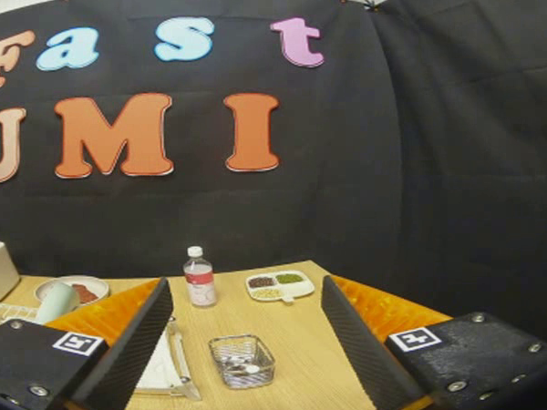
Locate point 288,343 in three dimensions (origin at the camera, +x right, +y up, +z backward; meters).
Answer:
(0.035, -0.295, -0.502)

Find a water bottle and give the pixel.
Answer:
[199,277]

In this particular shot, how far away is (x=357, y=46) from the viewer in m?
0.906

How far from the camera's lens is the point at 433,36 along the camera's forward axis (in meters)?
0.771

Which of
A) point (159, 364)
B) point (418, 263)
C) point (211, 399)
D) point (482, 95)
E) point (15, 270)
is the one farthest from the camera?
point (418, 263)

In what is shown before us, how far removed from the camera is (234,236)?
85.9cm

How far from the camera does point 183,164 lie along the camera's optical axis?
782 millimetres

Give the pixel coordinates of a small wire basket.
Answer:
(242, 361)

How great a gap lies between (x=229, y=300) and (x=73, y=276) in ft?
1.449

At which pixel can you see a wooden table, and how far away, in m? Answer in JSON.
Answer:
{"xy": [302, 395], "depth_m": 0.355}

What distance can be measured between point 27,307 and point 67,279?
6.97 inches

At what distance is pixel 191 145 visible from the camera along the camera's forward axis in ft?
2.560

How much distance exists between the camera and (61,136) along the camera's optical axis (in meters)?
0.659

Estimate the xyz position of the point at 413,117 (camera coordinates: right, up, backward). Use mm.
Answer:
(510, 339, -945)

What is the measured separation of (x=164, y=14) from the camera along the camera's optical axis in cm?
68.5

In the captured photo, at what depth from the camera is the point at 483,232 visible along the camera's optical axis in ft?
2.521

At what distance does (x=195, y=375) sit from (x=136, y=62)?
0.878m

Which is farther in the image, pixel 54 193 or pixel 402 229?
pixel 402 229

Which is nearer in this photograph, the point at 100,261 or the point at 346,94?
the point at 100,261

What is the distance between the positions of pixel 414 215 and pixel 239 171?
64.8 cm
